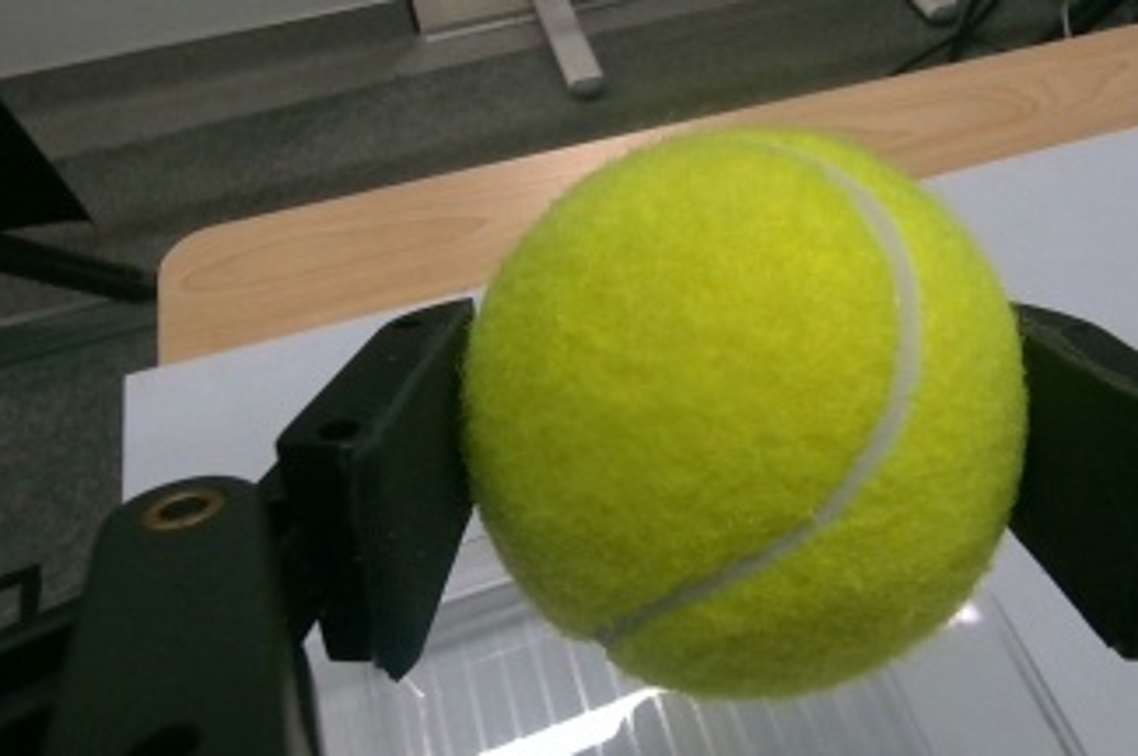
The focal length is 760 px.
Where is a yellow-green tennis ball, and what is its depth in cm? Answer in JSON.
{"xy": [747, 362], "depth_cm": 7.7}
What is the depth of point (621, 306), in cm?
8.1
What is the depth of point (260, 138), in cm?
136.9
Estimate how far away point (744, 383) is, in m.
0.077
